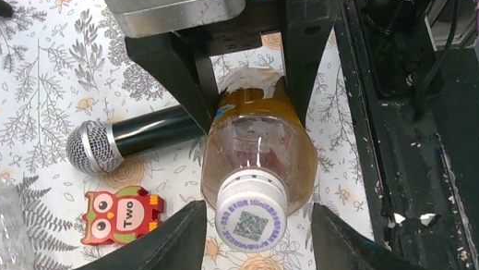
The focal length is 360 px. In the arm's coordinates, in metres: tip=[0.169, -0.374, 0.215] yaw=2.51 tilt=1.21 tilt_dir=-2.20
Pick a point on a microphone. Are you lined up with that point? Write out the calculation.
Microphone: pixel (98, 146)
Spot straight below the gripper: (258, 211)
Offset right in the image: about -0.146 m
Offset up in the image: about 0.089 m
Image right, in the arm's axes = (cos(yaw), sin(yaw)) = (cos(2.51), sin(2.51)) = (-0.807, 0.590)
Image up, in the arm's axes = (-sin(yaw), cos(yaw)) = (-0.590, -0.807)
Move = offset right * image right + offset up * image up = -0.146 * (-0.807, 0.590) + 0.089 * (-0.590, -0.807) = (0.065, -0.158) m
Goal = tip + move = (0.169, -0.374) + (0.065, -0.158) = (0.234, -0.532) m
Distance to move = sqrt(0.065^2 + (-0.158)^2) = 0.171 m
Lined up (within 0.02 m)? 0.171 >= 0.02, so no
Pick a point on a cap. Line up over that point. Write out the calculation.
Cap: pixel (252, 202)
Spot straight below the gripper: (258, 211)
Offset right in the image: about -0.002 m
Offset up in the image: about 0.001 m
Image right, in the arm's axes = (cos(yaw), sin(yaw)) = (cos(2.51), sin(2.51)) = (-0.807, 0.590)
Image up, in the arm's axes = (-sin(yaw), cos(yaw)) = (-0.590, -0.807)
Move = offset right * image right + offset up * image up = -0.002 * (-0.807, 0.590) + 0.001 * (-0.590, -0.807) = (0.001, -0.002) m
Goal = tip + move = (0.169, -0.374) + (0.001, -0.002) = (0.170, -0.376) m
Distance to move = sqrt(0.001^2 + (-0.002)^2) = 0.002 m
Lined up to begin with (within 0.02 m)? 0.002 < 0.02, so yes
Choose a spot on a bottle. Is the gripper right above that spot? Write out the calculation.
Bottle: pixel (260, 155)
Spot straight below the gripper: (258, 211)
Offset right in the image: about 0.001 m
Offset up in the image: about 0.028 m
Image right, in the arm's axes = (cos(yaw), sin(yaw)) = (cos(2.51), sin(2.51)) = (-0.807, 0.590)
Image up, in the arm's axes = (-sin(yaw), cos(yaw)) = (-0.590, -0.807)
Move = offset right * image right + offset up * image up = 0.001 * (-0.807, 0.590) + 0.028 * (-0.590, -0.807) = (-0.017, -0.022) m
Goal = tip + move = (0.169, -0.374) + (-0.017, -0.022) = (0.152, -0.396) m
Distance to move = sqrt((-0.017)^2 + (-0.022)^2) = 0.028 m
Lined up (within 0.02 m)? 0.028 >= 0.02, so no
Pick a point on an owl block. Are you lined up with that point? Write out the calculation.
Owl block: pixel (118, 217)
Spot straight below the gripper: (258, 211)
Offset right in the image: about -0.132 m
Offset up in the image: about 0.032 m
Image right, in the arm's axes = (cos(yaw), sin(yaw)) = (cos(2.51), sin(2.51)) = (-0.807, 0.590)
Image up, in the arm's axes = (-sin(yaw), cos(yaw)) = (-0.590, -0.807)
Move = offset right * image right + offset up * image up = -0.132 * (-0.807, 0.590) + 0.032 * (-0.590, -0.807) = (0.088, -0.104) m
Goal = tip + move = (0.169, -0.374) + (0.088, -0.104) = (0.257, -0.478) m
Distance to move = sqrt(0.088^2 + (-0.104)^2) = 0.136 m
Lined up (within 0.02 m)? 0.136 >= 0.02, so no
